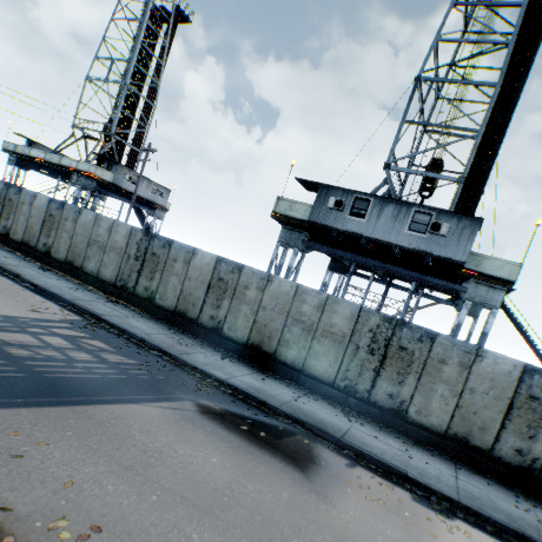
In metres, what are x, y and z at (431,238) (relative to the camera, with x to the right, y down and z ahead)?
(6.51, -1.21, 15.41)

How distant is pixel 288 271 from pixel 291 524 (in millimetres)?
14306

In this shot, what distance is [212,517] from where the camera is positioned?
17.0 ft

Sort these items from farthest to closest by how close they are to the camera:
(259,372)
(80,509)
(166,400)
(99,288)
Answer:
(99,288), (259,372), (166,400), (80,509)

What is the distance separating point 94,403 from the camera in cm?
740

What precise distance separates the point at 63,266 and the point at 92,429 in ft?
48.4

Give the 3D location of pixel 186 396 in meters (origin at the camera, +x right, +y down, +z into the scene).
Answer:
(-2.13, 3.23, 9.31)

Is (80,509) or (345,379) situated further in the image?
(345,379)

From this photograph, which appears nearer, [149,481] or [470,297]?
[149,481]

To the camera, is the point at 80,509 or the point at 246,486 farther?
the point at 246,486

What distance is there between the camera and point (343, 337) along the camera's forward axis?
1269 cm

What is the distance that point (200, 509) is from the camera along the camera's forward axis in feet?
17.3

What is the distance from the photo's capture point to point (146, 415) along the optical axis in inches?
300

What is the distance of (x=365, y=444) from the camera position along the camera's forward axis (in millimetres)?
9557

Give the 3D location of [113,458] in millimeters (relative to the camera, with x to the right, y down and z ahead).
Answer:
(-2531, 3051, 5806)

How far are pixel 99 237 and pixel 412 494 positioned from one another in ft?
54.6

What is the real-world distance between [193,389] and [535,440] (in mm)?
9570

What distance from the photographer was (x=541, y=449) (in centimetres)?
994

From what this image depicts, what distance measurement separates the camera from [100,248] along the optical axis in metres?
18.1

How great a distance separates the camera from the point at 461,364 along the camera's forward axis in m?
11.1

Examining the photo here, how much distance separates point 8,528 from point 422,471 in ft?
28.6

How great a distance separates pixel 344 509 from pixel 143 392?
5.09 metres

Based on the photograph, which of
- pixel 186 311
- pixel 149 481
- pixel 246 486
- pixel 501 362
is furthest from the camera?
pixel 186 311
